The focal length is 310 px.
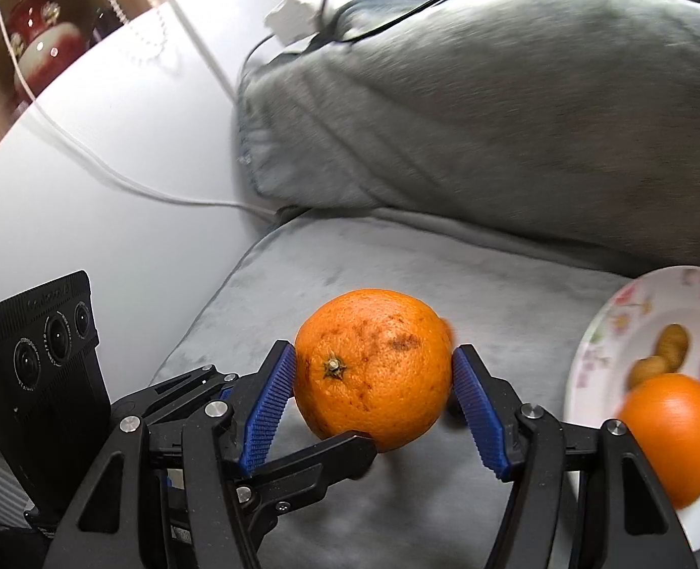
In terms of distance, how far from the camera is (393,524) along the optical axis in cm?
15.0

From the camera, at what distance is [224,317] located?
0.37m

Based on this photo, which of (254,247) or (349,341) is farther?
(254,247)

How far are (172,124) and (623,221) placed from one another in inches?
18.50

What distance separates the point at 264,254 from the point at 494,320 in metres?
0.31

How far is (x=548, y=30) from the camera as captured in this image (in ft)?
0.29

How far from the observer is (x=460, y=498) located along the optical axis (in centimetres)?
14.4

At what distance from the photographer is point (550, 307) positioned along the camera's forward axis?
7.42 inches

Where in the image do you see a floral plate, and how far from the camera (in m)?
(616, 314), 0.135 m

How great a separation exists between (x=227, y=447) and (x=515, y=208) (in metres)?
0.22

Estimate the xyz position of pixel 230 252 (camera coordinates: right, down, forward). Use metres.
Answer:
(-0.174, -0.045, 0.429)

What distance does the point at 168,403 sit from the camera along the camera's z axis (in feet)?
0.47

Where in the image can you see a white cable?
(116,178)

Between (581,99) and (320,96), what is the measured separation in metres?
0.22

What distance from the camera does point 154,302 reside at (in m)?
0.36

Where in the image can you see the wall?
(91, 127)

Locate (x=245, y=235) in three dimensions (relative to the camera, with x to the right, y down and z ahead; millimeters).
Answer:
(-155, -71, 438)

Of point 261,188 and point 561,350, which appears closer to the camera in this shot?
point 561,350

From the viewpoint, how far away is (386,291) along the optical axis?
0.13 m

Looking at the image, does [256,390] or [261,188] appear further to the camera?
[261,188]
